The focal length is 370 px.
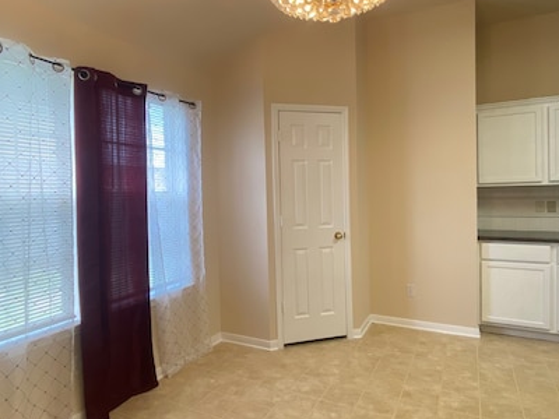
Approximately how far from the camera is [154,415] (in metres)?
2.28

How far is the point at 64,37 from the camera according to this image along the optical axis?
82.3 inches

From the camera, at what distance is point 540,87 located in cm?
340

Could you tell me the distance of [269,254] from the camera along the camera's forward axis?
10.2 feet

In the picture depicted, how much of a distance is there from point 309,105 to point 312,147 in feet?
1.18

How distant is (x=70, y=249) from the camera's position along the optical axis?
2069 millimetres

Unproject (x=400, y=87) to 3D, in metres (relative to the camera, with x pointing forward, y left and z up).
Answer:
(3.39, -1.13, 1.15)

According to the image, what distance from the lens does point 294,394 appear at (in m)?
2.45

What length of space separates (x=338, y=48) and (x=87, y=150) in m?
2.21

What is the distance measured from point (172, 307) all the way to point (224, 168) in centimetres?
126

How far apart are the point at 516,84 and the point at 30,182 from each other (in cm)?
405

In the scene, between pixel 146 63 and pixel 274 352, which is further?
pixel 274 352

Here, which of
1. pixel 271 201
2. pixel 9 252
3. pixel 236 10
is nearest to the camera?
pixel 9 252

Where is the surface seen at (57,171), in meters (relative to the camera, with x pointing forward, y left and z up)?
(1.99, 1.21, 0.21)

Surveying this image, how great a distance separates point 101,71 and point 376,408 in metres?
2.63

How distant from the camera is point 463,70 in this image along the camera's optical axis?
3152 mm

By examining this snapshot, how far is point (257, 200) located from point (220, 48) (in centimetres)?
129

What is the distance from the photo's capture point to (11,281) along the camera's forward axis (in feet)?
5.90

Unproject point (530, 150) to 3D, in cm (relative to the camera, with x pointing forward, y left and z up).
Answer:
(323, -222, 53)

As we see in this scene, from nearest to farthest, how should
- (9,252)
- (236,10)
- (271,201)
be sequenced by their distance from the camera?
(9,252) < (236,10) < (271,201)

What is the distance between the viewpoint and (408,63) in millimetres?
3327

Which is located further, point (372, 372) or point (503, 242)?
point (503, 242)

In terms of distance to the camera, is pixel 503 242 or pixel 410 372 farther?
pixel 503 242
